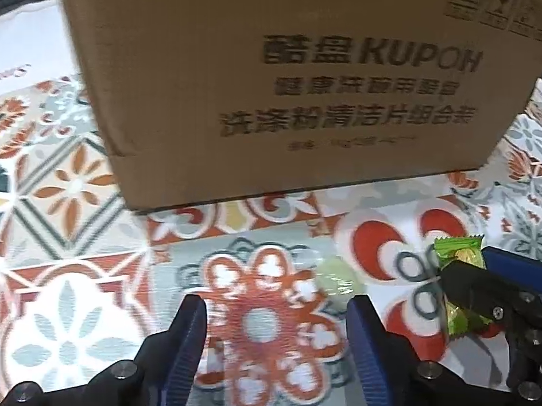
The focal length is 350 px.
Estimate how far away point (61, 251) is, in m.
0.160
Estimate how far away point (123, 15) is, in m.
0.090
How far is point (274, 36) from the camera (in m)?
0.110
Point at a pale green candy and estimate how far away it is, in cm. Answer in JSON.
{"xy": [336, 278], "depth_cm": 16.5}
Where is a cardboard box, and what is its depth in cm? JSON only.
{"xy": [266, 34], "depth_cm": 10.9}
